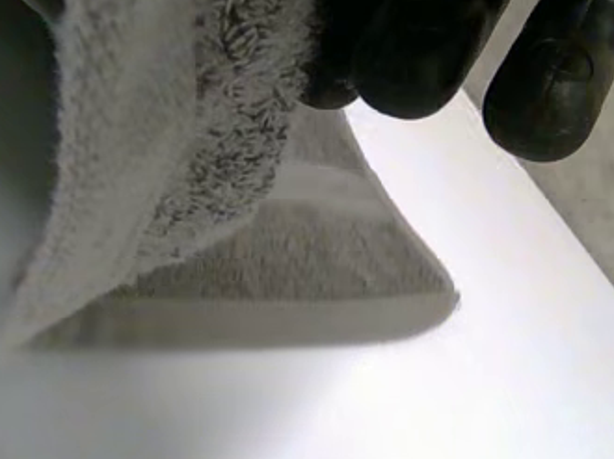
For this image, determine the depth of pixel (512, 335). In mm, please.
437 millimetres
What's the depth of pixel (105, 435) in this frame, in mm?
215 millimetres
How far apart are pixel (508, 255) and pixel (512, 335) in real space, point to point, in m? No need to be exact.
0.09 metres
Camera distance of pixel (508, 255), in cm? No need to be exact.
51 centimetres
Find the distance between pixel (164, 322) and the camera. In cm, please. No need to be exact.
25 centimetres
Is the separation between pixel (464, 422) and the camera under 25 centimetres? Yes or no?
no
